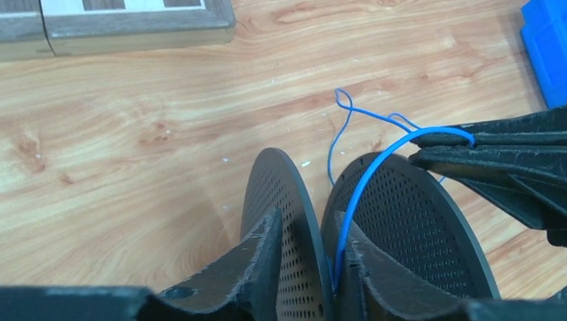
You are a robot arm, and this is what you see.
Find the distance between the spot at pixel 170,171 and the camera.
It's 310 mm away.
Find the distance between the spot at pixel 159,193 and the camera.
It's 302 mm away.
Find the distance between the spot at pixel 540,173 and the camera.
It's 135 mm away.
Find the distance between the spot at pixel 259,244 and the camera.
It's 106 mm away.
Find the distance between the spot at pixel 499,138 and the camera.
It's 145 mm away.
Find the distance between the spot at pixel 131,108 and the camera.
It's 318 mm away.
